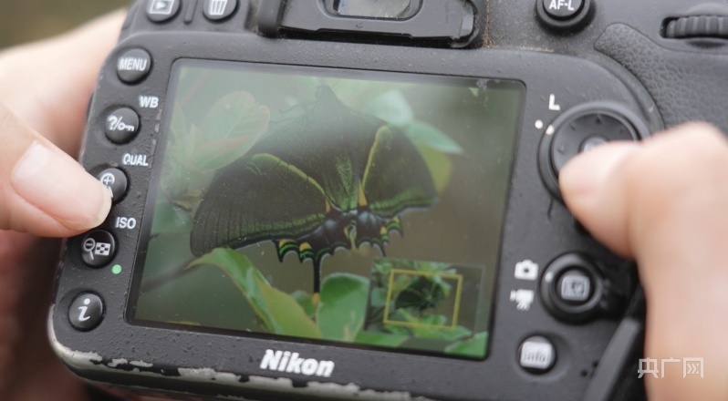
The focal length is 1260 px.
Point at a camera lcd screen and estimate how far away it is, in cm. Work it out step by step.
Pixel: (328, 205)
Endpoints: (145, 216), (506, 200)
Size in the image = sqrt((506 - 145)^2 + (216 - 200)^2) = 361 px
True size: about 6.6 cm
Distance = focal length * true size / size in the image = 1260 * 6.6 / 361 = 23.0 cm
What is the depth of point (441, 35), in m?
0.233
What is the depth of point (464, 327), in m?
0.222
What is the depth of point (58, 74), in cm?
28.8
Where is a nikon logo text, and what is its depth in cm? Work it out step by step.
Pixel: (296, 364)
Endpoints: (263, 358), (333, 370)
Size in the image = sqrt((333 - 263)^2 + (370 - 358)^2) = 71 px
True size: about 1.3 cm
Distance = focal length * true size / size in the image = 1260 * 1.3 / 71 = 23.1 cm
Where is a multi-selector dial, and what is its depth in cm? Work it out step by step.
Pixel: (585, 136)
Endpoints: (538, 161), (629, 110)
Size in the image = sqrt((629 - 538)^2 + (161 - 110)^2) = 104 px
True size: about 1.9 cm
Distance = focal length * true size / size in the image = 1260 * 1.9 / 104 = 23.0 cm
